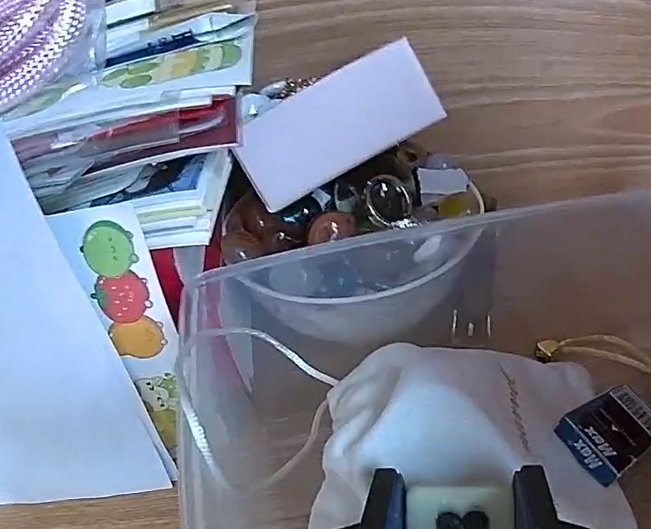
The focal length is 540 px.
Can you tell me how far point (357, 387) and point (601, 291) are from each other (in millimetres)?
117

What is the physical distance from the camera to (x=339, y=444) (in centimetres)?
13.0

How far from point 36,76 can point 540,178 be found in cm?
25.1

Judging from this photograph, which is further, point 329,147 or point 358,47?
point 358,47

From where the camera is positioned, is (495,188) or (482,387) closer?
(482,387)

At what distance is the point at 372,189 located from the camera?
0.202m

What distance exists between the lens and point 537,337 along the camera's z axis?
0.213 m

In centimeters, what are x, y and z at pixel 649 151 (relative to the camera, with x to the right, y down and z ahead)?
(18.6, -7.4, 27.4)

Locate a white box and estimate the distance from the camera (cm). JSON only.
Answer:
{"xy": [340, 119], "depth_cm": 18.5}

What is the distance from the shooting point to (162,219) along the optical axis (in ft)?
0.524

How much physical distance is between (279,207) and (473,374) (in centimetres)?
9.2

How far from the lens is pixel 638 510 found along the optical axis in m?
0.145

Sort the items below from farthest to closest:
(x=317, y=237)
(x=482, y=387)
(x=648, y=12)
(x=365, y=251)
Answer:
(x=648, y=12)
(x=317, y=237)
(x=365, y=251)
(x=482, y=387)

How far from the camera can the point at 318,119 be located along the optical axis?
0.606ft

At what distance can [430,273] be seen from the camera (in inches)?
7.34

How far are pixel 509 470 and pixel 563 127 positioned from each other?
208 millimetres

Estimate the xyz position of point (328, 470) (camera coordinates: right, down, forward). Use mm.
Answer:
(-1, 51, 130)

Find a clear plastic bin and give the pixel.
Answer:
(639, 199)

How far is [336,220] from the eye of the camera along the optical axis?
195 millimetres
